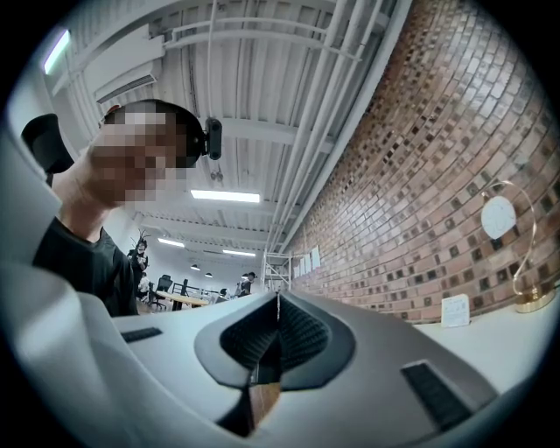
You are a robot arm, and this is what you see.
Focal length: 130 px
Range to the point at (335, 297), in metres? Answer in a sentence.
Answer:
The z-distance from the camera to the point at (335, 297) is 1.141 metres.
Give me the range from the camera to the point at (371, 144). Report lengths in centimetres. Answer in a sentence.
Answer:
Along the camera's viewing axis, the point at (371, 144) is 87.2 centimetres out.
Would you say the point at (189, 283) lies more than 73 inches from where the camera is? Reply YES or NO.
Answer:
YES
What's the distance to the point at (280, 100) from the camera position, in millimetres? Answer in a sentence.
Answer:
From the viewpoint of this photo, the point at (280, 100) is 1300 millimetres away.
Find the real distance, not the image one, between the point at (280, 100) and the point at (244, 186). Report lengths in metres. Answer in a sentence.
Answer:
The distance of the point at (280, 100) from the point at (244, 186) is about 1.659 metres.
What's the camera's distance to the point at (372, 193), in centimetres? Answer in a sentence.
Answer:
From the viewpoint of this photo, the point at (372, 193) is 87.6 centimetres away.
